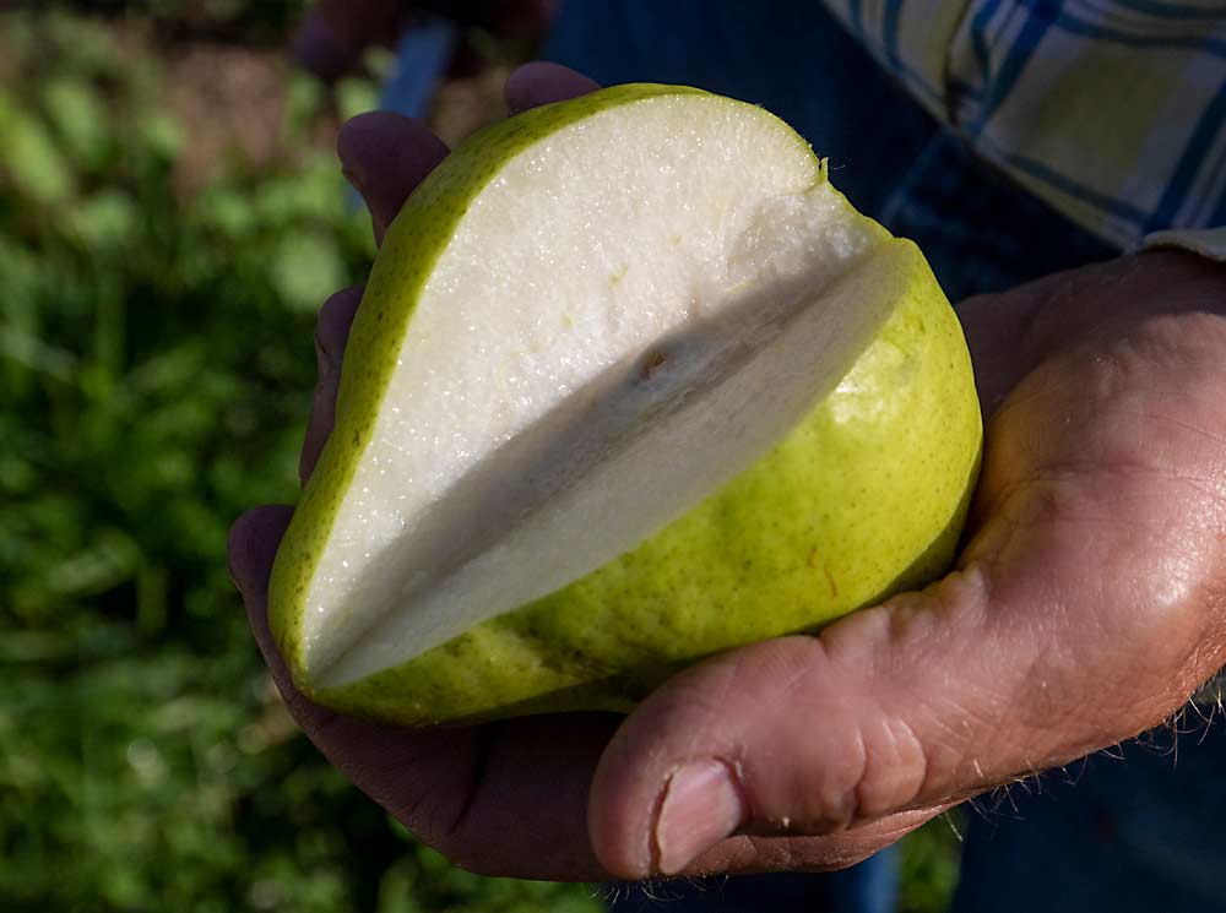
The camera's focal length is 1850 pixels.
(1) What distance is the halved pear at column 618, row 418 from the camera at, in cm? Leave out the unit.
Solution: 22.8
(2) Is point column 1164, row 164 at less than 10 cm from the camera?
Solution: no
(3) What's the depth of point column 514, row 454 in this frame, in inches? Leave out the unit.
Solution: 8.8
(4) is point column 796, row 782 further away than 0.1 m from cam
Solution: yes
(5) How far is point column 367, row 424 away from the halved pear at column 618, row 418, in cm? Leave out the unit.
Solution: 3.2
